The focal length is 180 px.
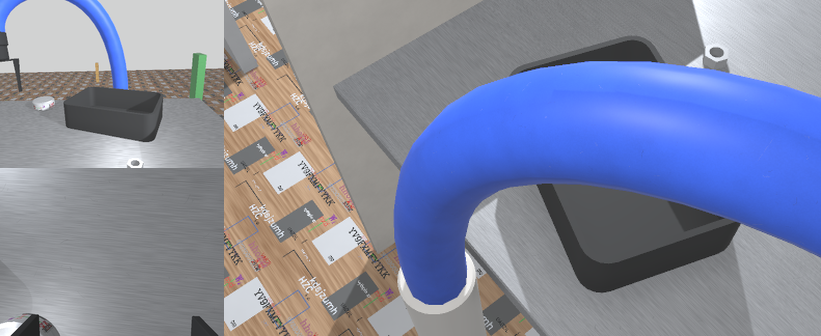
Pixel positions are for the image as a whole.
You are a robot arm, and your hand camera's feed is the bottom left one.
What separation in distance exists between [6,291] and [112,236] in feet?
0.476

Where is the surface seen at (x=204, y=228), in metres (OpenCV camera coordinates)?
(0.101, -0.026, 0.201)

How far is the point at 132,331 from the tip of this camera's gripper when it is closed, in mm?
97

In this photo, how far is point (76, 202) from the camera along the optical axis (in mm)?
214

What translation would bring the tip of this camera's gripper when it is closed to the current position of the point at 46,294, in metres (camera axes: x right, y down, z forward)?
(-0.080, 0.000, 0.096)

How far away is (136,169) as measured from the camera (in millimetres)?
208

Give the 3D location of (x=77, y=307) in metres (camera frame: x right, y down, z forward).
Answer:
(-0.040, 0.064, 0.214)

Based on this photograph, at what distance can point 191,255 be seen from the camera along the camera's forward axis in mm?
202

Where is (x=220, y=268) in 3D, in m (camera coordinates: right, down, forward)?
(0.118, 0.018, 0.199)

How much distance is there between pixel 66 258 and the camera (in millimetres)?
215

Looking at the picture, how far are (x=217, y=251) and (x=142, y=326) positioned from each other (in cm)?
11.7

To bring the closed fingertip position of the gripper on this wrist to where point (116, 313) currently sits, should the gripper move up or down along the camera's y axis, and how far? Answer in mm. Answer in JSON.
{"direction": "down", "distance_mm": 20}

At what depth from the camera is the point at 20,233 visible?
0.221 meters

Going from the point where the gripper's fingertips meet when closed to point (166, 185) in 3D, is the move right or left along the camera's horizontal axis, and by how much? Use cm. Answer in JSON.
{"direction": "right", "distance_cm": 5.9}

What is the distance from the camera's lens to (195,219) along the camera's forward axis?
0.663ft

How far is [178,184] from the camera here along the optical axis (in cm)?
20.4

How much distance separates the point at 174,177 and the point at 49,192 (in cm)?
14.4

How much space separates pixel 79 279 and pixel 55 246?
47 mm

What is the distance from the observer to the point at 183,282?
0.203 m

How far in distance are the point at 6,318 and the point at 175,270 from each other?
20.7 centimetres

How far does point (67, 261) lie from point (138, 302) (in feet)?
0.311

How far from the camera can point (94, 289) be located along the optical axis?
212 mm
